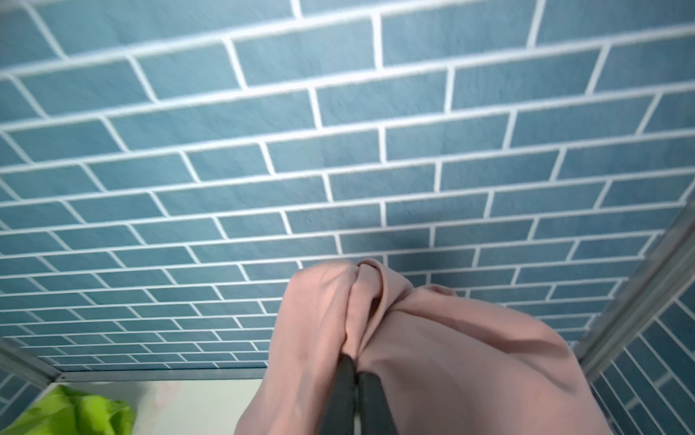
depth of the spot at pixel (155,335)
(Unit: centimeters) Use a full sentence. The spot at pixel (155,335) appears at a camera distance of 49.5 cm.
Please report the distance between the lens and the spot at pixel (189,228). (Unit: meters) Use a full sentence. From the viewpoint of this photo, the spot at pixel (189,228) is 0.324 m away.
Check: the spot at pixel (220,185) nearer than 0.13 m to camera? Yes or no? No
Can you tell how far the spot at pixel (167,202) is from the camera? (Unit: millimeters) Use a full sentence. The spot at pixel (167,202) has a depth from the camera of 300 mm.
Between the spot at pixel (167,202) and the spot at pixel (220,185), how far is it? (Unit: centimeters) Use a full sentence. In the real scene, the spot at pixel (220,185) and the spot at pixel (167,202) are separated by 7.8 cm, point to point.
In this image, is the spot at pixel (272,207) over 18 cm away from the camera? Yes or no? Yes
